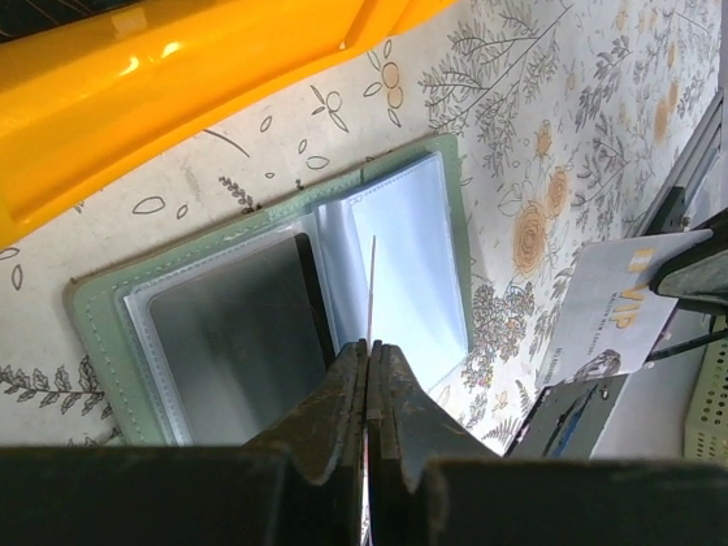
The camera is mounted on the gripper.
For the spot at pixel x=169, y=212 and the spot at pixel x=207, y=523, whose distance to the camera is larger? spot at pixel x=169, y=212
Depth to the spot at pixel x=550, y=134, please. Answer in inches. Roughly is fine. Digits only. 12
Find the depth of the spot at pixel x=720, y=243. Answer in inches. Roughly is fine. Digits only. 8
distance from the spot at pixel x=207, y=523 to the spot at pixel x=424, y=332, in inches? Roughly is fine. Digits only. 8
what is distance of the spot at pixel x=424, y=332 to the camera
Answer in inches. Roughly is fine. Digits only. 9
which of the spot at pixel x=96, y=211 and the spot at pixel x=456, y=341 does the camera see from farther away spot at pixel x=456, y=341
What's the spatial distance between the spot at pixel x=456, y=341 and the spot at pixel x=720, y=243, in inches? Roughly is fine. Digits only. 4
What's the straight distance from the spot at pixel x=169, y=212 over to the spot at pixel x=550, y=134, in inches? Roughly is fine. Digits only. 9
